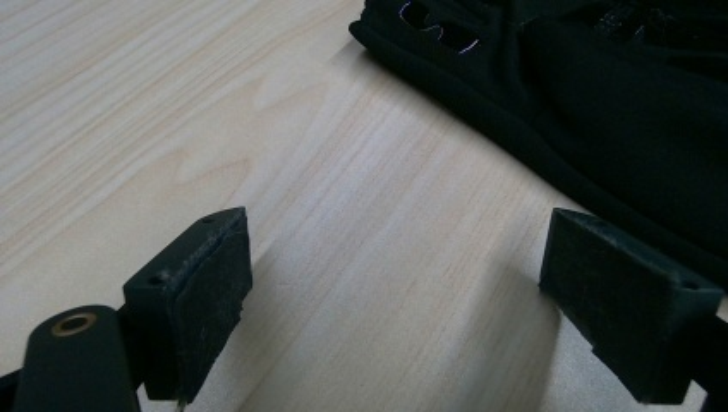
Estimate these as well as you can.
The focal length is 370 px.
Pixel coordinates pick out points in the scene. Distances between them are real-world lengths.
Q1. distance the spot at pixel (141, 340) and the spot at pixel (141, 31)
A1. approx 14.5cm

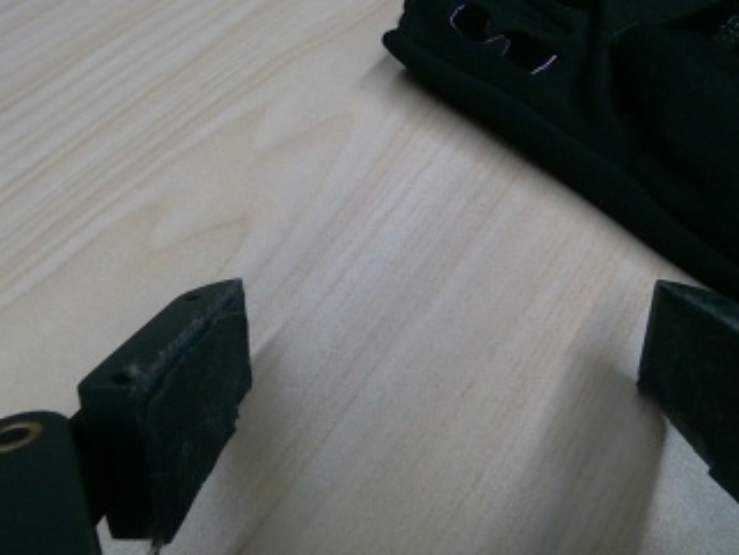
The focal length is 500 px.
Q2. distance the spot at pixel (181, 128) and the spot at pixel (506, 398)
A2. approx 11.2cm

